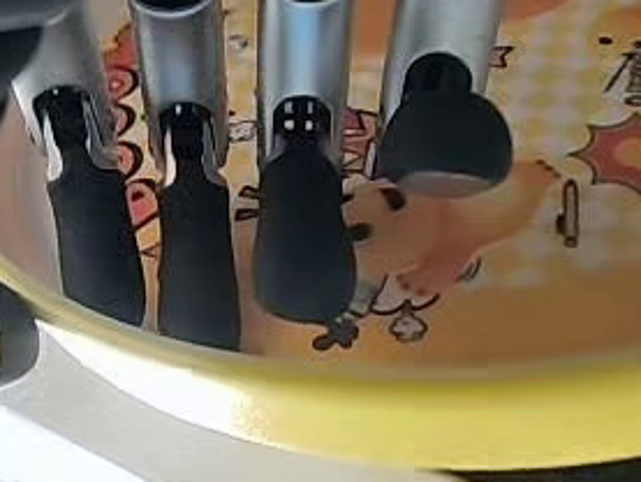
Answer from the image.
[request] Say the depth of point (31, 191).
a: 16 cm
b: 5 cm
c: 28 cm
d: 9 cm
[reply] a
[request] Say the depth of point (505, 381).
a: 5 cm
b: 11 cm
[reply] b
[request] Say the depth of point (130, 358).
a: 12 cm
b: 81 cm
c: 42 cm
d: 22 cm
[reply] a
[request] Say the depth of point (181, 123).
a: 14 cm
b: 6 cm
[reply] a
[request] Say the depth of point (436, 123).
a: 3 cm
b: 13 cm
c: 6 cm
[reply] b
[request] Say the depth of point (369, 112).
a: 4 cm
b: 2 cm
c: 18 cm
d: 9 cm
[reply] c
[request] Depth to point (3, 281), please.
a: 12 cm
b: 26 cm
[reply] a
